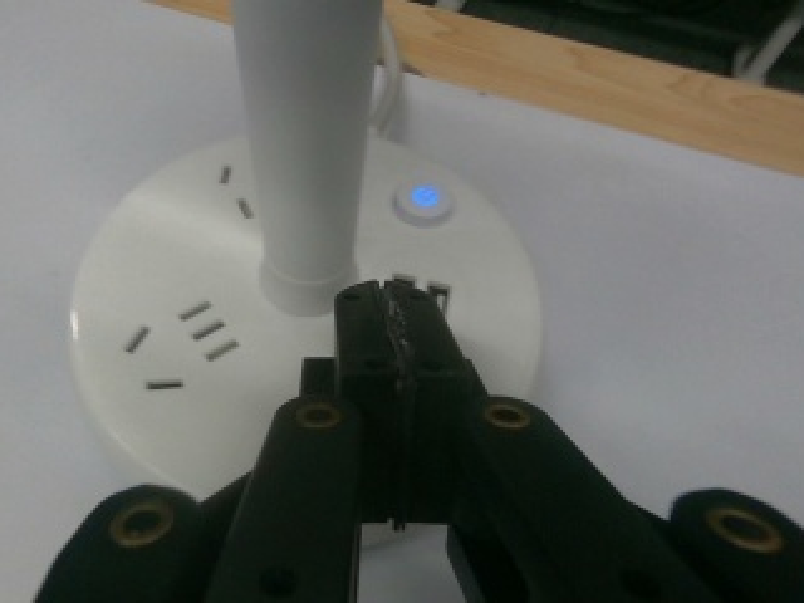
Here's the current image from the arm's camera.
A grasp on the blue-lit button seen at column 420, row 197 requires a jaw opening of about 0.6 inches.
